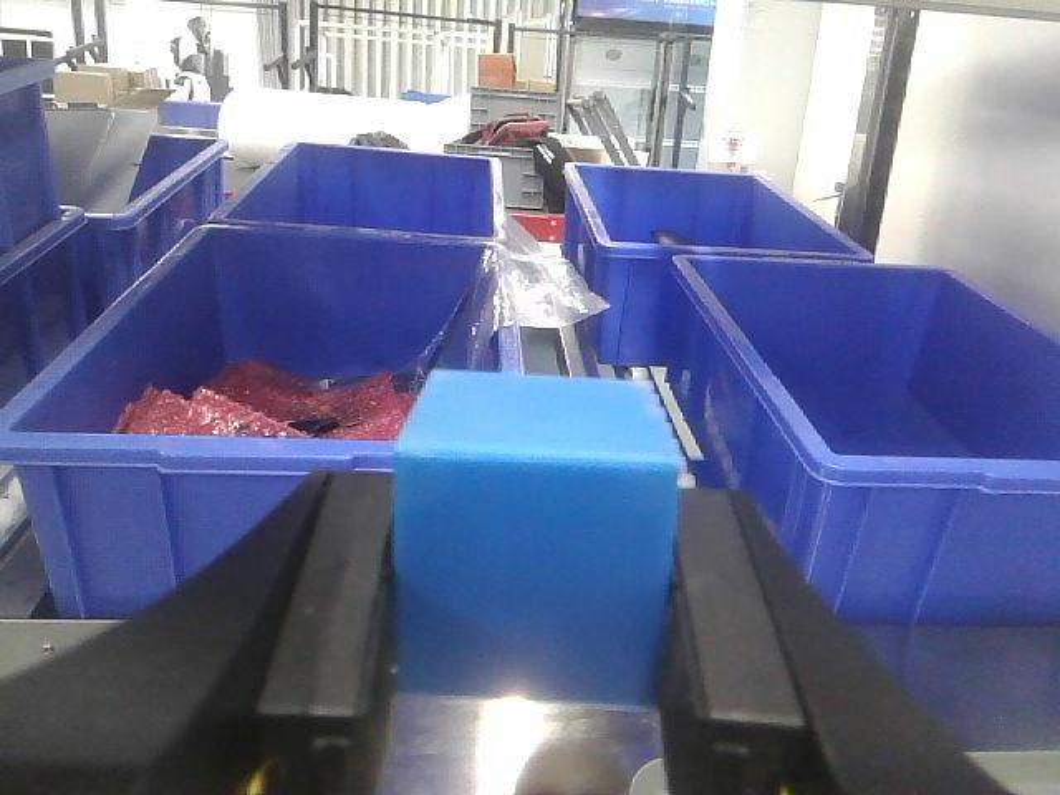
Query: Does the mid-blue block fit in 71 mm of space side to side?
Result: yes
